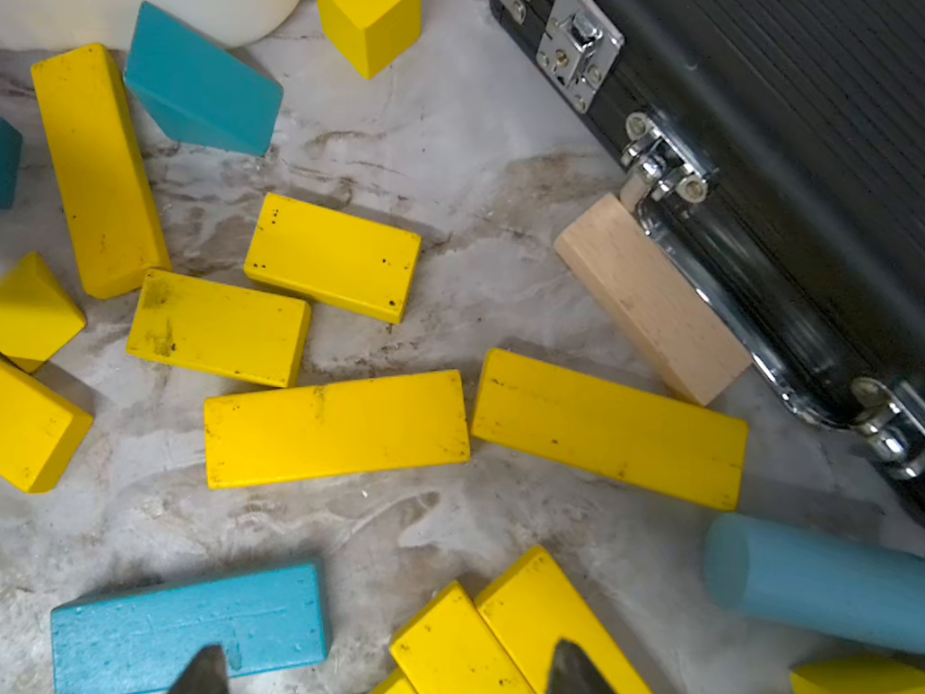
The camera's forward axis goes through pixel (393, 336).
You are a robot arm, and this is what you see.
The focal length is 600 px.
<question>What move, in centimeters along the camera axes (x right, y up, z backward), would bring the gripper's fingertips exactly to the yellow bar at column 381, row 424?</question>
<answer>-0.3, 2.2, -11.3</answer>
